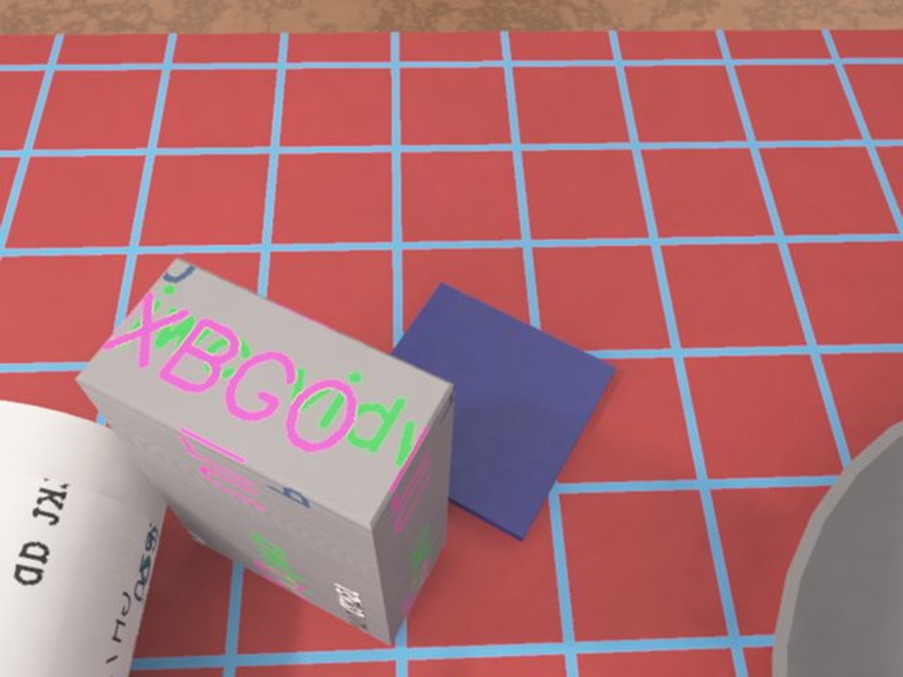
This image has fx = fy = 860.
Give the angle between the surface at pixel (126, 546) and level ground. Approximately 72°.
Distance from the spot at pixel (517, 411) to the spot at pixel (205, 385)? Approximately 4.7 inches.
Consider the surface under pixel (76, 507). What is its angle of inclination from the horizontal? Approximately 47°.
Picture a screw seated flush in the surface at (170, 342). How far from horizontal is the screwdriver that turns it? Approximately 90°.
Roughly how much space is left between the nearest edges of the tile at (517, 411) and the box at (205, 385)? Approximately 0.4 inches.
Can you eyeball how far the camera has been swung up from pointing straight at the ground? Approximately 31°.
